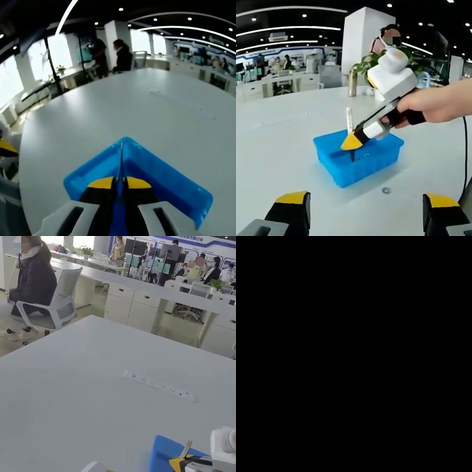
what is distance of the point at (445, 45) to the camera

about 1.55 meters

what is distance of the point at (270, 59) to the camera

about 4.10 meters

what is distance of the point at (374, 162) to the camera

about 0.26 meters

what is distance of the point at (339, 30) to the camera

about 4.35 meters

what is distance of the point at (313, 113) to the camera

about 0.62 meters

